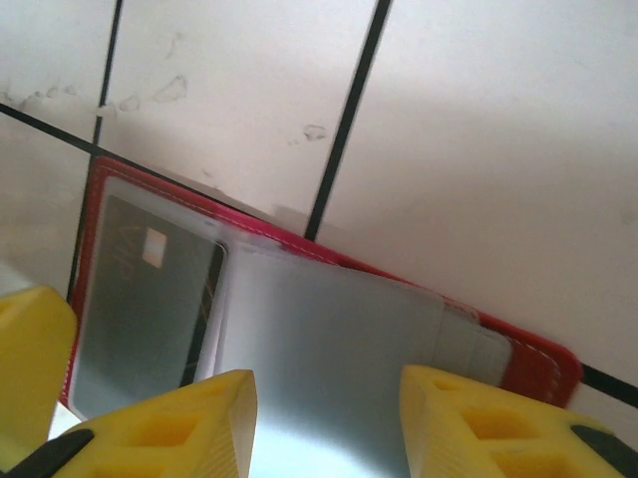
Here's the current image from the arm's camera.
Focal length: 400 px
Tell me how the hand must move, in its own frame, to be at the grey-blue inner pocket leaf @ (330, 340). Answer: Right: 1 mm; up: 5 mm; forward: 12 mm.
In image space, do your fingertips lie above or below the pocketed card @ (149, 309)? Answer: Below.
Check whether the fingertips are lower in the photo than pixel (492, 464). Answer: No.
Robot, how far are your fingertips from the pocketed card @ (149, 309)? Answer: Roughly 67 mm.
